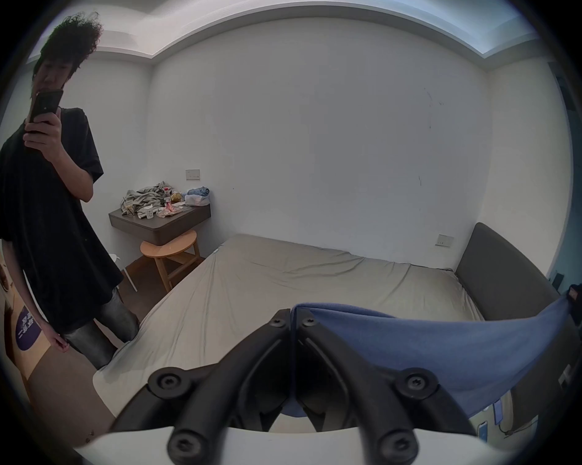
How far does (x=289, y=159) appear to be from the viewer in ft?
3.758

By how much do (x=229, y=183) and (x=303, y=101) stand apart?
0.840 m

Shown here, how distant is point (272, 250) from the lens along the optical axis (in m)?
1.280

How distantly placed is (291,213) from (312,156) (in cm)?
44.3

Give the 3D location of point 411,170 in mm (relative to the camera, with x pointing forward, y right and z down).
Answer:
(960, 814, -419)

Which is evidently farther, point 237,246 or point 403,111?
point 237,246

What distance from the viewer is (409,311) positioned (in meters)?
0.782

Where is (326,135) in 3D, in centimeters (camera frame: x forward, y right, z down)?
(102.2, 23.2, -63.9)

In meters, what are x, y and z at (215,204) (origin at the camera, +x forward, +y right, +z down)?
(1.443, -0.669, -0.252)

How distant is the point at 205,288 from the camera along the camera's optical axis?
87.1 cm

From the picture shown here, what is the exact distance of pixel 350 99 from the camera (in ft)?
2.883

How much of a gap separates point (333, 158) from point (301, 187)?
303 mm

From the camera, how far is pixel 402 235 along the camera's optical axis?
114.9 cm

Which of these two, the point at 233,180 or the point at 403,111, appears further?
the point at 233,180

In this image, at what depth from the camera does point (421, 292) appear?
0.915 meters

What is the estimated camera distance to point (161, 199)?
1233 mm

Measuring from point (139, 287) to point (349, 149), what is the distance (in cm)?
247.9

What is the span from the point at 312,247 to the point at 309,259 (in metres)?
0.162

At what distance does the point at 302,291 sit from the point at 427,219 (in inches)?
41.52

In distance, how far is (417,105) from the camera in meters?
0.759

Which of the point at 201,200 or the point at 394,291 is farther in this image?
the point at 201,200
